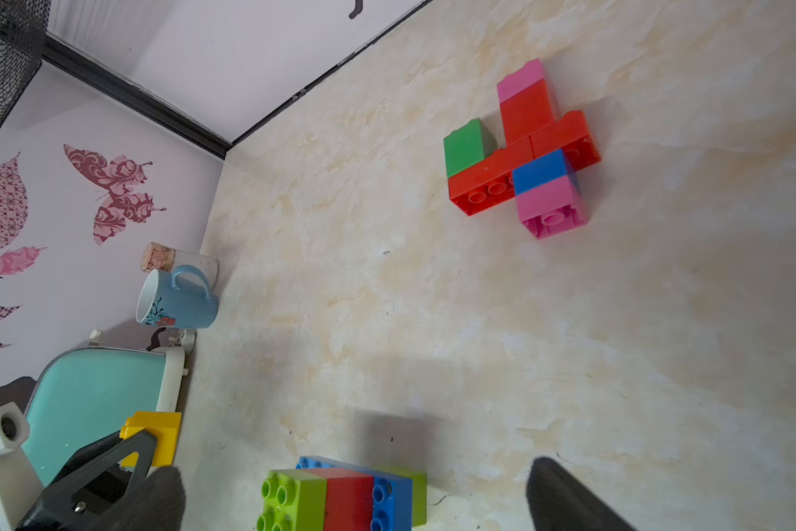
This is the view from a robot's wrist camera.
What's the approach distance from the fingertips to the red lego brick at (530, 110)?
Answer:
The red lego brick at (530, 110): 20.9 cm.
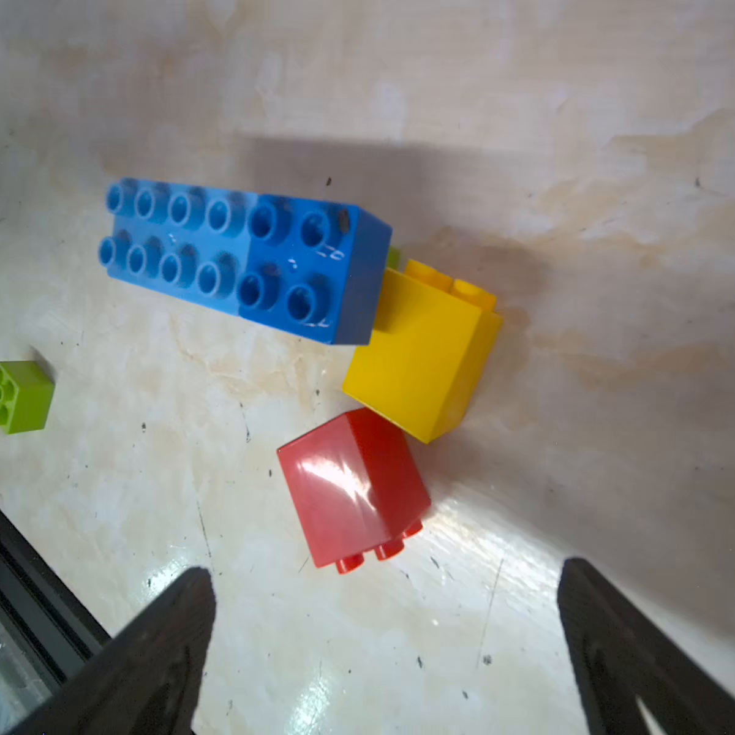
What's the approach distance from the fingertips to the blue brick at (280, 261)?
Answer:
The blue brick at (280, 261): 4.3 cm.
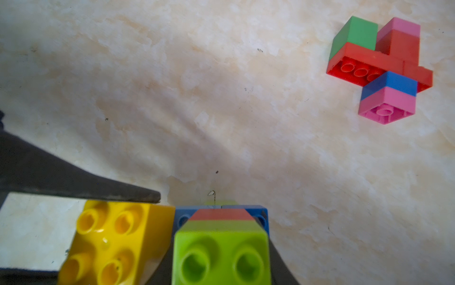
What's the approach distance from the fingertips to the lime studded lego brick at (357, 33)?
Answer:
The lime studded lego brick at (357, 33): 15.3 cm.
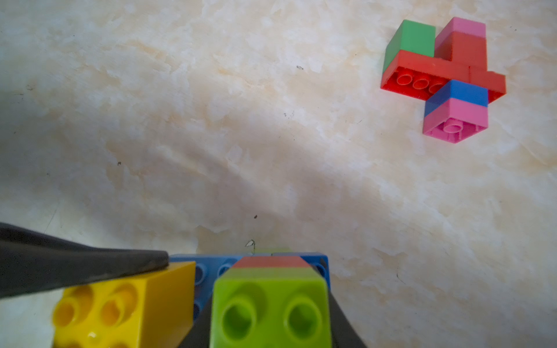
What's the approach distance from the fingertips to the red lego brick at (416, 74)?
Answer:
The red lego brick at (416, 74): 14.1 cm.
